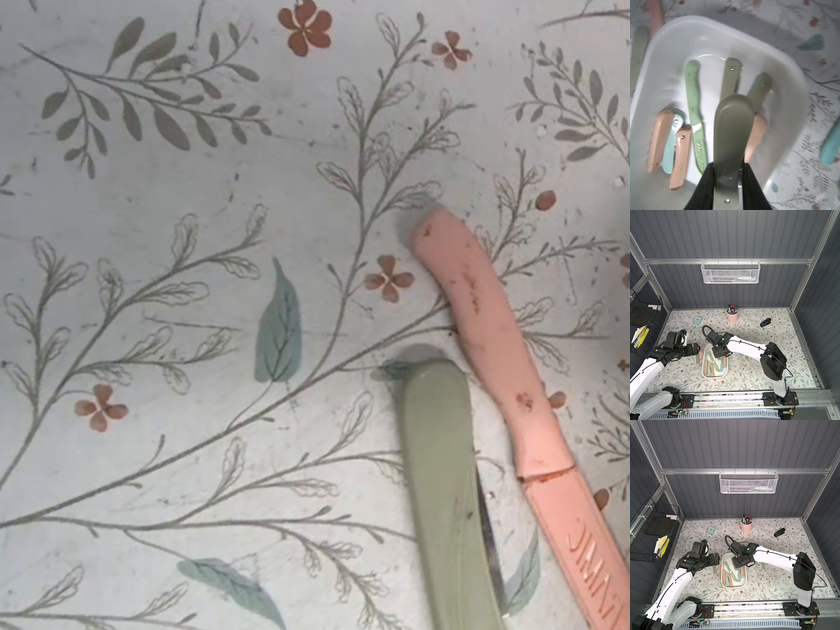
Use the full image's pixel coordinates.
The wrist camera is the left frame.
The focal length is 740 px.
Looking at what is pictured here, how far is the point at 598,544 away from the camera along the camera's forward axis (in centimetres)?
22.4

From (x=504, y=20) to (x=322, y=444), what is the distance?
14.6 cm

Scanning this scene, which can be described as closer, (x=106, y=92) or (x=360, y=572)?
(x=360, y=572)

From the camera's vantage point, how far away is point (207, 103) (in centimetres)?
26.0

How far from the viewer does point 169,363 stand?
25.0cm

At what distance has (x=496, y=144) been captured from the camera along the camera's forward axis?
0.250 meters

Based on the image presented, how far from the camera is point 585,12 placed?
0.829 ft

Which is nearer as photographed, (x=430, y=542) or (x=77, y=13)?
(x=430, y=542)

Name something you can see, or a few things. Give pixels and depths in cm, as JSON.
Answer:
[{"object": "olive folded knife", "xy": [450, 534], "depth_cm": 22.3}, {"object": "pink knife", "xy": [537, 488], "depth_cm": 22.7}]

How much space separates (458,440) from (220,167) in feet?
0.350

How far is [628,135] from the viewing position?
24.5 centimetres

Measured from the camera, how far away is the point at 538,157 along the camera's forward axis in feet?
0.812

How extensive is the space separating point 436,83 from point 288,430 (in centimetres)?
11.6

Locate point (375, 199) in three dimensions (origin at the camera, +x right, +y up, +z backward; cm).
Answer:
(2.0, 3.5, -25.1)

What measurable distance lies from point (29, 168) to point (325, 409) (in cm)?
10.4

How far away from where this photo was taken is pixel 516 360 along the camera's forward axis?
22.9cm

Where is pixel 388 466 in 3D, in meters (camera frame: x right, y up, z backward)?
(0.023, -0.044, -0.240)

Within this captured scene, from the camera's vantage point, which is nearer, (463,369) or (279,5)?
(463,369)
